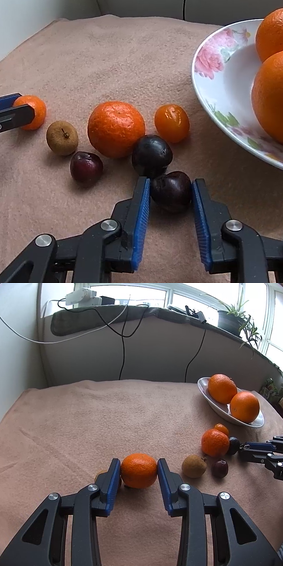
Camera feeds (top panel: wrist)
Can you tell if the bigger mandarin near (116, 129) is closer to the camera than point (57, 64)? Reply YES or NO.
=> YES.
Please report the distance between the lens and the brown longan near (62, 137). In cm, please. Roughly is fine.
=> 16 centimeters.
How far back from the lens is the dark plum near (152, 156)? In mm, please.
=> 126 millimeters.
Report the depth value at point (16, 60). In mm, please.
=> 339 millimeters.
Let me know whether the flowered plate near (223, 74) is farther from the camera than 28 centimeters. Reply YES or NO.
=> NO.
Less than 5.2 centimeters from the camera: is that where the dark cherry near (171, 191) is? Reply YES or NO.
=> NO.
